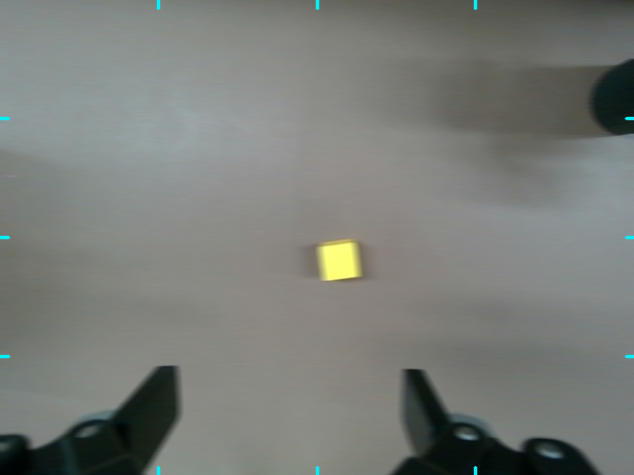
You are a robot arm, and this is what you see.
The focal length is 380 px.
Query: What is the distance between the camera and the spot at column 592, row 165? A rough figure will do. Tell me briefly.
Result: Its depth is about 55 cm.
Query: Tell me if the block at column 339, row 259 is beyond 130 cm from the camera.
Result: No
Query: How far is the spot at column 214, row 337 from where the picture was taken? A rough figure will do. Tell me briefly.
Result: Roughly 62 cm.
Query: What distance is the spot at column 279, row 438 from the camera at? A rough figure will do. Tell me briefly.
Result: Approximately 63 cm.
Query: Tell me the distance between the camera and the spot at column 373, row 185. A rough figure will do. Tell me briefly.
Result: 57 cm from the camera.
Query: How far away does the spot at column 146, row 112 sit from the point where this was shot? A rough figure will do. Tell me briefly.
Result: Roughly 59 cm.
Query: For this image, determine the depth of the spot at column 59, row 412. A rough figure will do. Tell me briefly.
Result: 65 cm.
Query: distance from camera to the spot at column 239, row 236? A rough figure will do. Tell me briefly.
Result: I'd say 60 cm.
